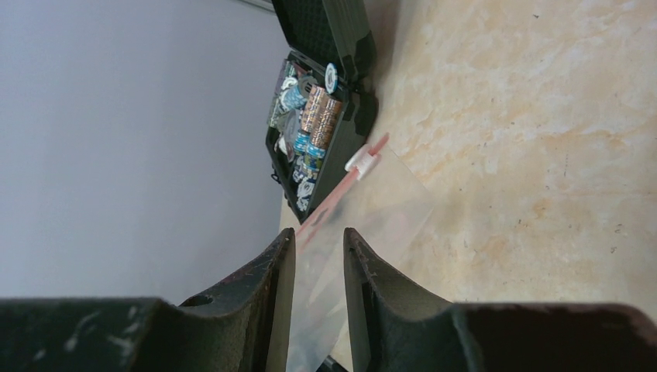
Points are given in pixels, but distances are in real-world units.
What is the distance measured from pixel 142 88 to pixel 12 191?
298 millimetres

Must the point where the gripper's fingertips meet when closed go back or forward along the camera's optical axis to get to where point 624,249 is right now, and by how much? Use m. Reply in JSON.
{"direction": "forward", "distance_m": 0.043}

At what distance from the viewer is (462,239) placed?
29.8 centimetres

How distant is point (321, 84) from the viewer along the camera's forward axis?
1.670 ft

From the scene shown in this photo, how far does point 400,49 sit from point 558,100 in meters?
0.228

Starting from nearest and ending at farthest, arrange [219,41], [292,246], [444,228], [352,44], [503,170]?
1. [292,246]
2. [503,170]
3. [444,228]
4. [352,44]
5. [219,41]

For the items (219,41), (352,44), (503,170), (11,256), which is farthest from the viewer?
(219,41)

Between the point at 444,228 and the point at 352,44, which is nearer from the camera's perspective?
the point at 444,228

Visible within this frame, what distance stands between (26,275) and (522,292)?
2.548 feet

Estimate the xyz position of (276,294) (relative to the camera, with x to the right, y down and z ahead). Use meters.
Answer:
(-0.014, 0.029, 0.090)

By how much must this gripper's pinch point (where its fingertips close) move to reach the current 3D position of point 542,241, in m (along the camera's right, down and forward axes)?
(0.155, 0.017, 0.086)

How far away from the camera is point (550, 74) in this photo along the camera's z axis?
245mm

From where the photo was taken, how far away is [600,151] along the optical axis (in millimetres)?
210

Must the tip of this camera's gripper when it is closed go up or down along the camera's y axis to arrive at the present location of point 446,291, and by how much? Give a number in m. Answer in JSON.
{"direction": "down", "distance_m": 0.074}

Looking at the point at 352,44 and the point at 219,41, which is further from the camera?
the point at 219,41

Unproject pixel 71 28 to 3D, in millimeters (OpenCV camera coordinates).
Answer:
(-509, -317, 655)

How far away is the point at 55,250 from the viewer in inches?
24.31

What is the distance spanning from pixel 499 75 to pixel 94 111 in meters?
0.722

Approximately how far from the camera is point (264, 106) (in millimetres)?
821

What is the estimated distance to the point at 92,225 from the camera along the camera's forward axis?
646 millimetres

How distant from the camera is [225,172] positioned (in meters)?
0.768

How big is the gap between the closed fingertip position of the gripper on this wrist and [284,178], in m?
0.457

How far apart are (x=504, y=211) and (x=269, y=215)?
0.611 m

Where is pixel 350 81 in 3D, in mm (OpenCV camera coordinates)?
(27, -134, 421)

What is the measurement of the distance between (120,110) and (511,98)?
2.341 ft

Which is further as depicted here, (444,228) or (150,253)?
(150,253)

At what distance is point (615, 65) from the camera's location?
20.8 centimetres
